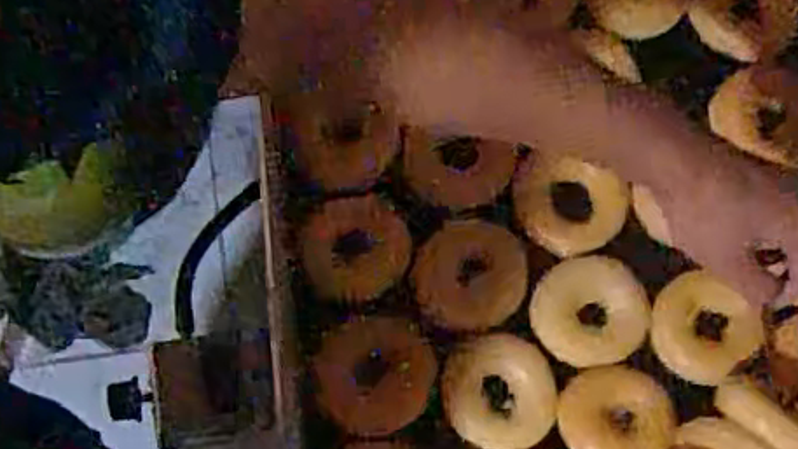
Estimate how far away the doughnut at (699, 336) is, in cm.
83.5
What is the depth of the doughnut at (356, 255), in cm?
83.1
